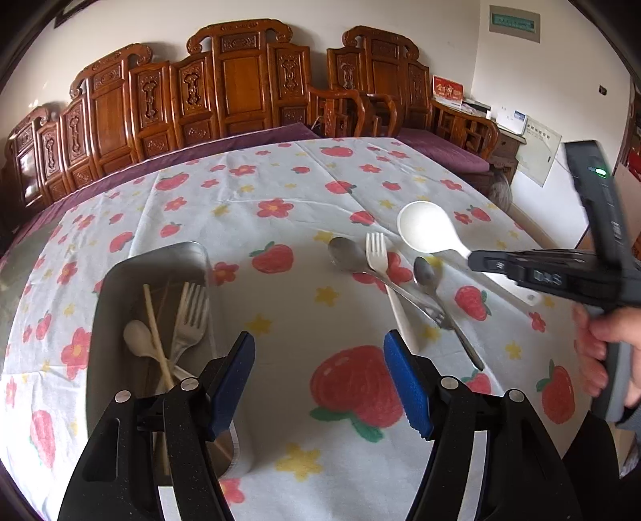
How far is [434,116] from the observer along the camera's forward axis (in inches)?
48.02

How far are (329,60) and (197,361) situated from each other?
141.6 cm

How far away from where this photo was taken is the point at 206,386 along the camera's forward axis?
3.01 inches

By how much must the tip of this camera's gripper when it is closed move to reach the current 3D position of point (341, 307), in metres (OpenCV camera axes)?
(0.021, -0.001, 0.108)

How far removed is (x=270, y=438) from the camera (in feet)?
0.500

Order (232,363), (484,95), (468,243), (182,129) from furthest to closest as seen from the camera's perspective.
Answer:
(484,95) → (182,129) → (468,243) → (232,363)

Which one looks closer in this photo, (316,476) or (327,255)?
(316,476)

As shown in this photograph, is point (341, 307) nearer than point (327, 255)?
Yes

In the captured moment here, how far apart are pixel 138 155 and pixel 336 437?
1.345m

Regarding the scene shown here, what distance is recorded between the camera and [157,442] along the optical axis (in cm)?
12.9

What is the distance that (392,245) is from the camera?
12.03 inches

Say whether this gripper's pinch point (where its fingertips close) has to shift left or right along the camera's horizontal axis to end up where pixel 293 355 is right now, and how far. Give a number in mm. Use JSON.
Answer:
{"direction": "left", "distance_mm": 22}

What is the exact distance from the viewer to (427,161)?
0.544 meters

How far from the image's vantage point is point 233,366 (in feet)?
0.296

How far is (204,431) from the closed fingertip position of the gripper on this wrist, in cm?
8.1

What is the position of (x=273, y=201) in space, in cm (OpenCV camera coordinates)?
(-7.2, -11.0, 36.7)

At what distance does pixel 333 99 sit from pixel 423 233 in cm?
85.5

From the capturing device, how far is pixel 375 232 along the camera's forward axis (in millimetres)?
322

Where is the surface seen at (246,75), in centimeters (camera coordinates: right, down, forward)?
(-35.5, -94.9, 86.2)

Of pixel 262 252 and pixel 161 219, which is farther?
pixel 161 219

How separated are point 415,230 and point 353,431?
0.665 ft

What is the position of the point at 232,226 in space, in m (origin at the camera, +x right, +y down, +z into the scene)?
(-0.121, -0.063, 0.321)

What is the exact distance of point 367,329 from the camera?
0.729 feet

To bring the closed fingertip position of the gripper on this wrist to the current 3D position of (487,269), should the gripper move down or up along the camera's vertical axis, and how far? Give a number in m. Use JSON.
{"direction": "up", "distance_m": 0.037}

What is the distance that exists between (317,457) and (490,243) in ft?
1.248

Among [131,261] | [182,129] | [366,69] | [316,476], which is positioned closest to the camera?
[316,476]

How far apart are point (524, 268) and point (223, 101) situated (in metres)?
1.270
